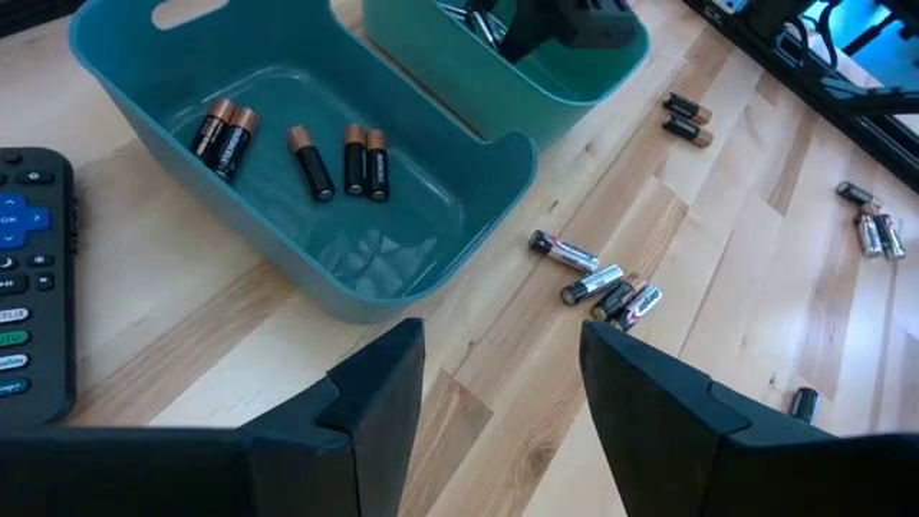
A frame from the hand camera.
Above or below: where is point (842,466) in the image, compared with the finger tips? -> below
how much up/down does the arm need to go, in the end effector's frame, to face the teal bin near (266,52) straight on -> up: 82 mm
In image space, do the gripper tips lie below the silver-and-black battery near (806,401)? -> no
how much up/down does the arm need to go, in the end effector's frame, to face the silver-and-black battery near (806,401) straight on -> down: 157 mm
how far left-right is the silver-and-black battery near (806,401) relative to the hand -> right: 243 mm
